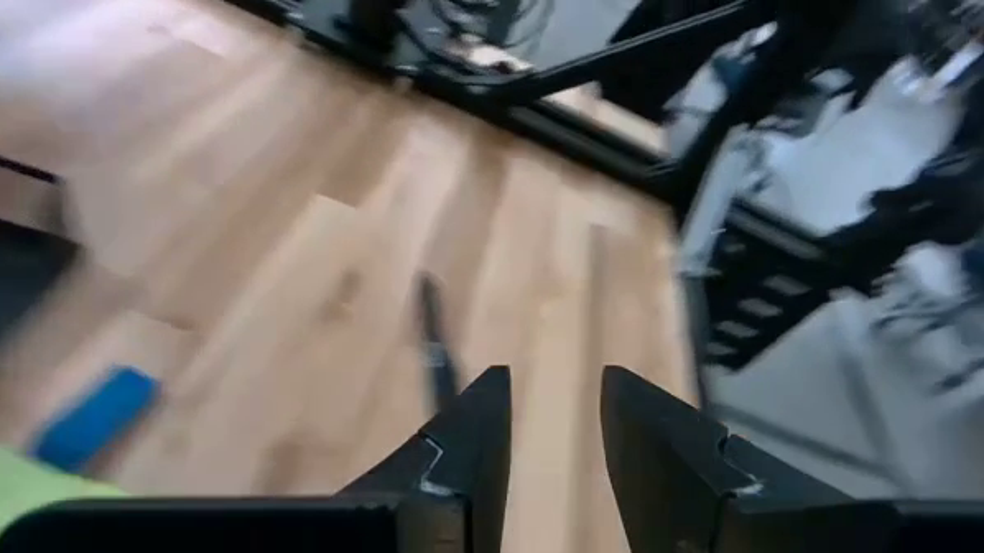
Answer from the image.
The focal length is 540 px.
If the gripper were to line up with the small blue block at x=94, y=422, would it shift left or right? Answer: left
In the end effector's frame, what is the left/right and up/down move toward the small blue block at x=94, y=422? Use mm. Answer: 198 to the left and 75 down
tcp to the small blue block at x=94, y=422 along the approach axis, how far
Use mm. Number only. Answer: 104
